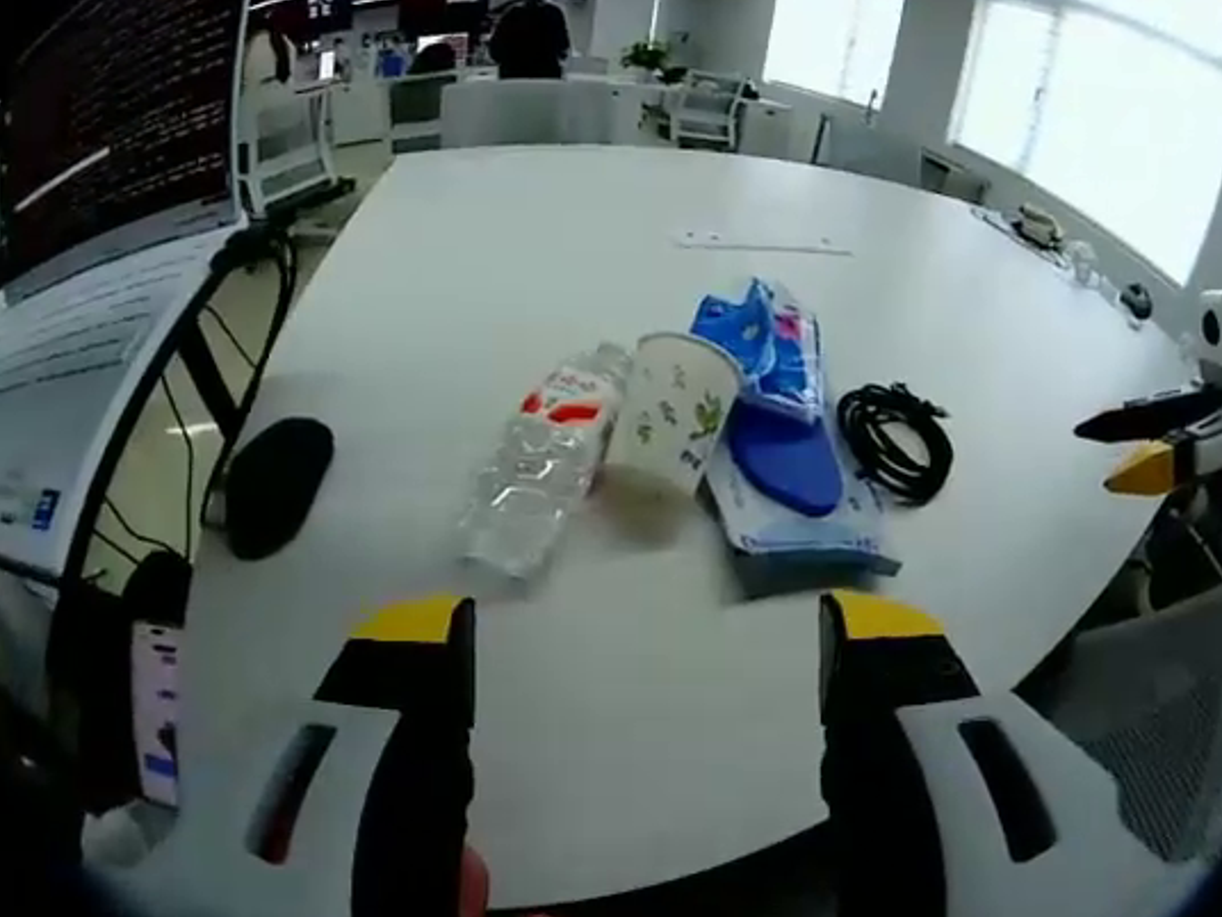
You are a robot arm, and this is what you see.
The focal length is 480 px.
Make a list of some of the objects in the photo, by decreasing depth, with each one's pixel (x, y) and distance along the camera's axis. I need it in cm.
1. gray mesh chair: [705, 112]; 315.1 cm
2. green potted plant: [648, 58]; 312.3 cm
3. gray mesh chair: [413, 101]; 187.3 cm
4. gray mesh chair: [286, 153]; 172.2 cm
5. gray mesh chair: [851, 147]; 156.9 cm
6. blue wipes package: [771, 338]; 34.8 cm
7. coiled black cable: [865, 414]; 34.5 cm
8. paper cup: [682, 386]; 25.5 cm
9. clear plastic bottle: [546, 459]; 24.6 cm
10. black computer mouse: [272, 484]; 21.7 cm

